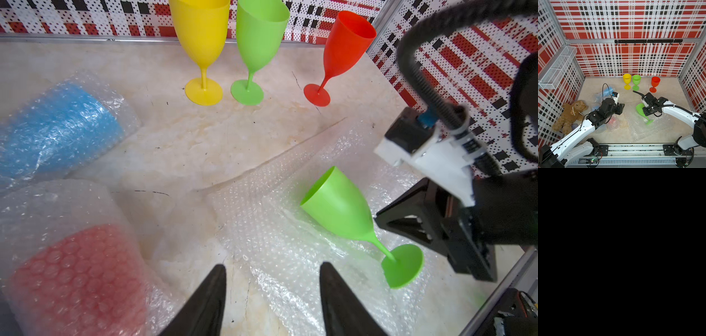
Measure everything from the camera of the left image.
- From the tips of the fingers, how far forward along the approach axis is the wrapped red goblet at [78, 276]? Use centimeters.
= 4.0
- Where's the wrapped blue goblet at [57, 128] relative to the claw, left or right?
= left
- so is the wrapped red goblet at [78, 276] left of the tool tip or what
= yes
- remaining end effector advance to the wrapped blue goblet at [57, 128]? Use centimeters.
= 15.1
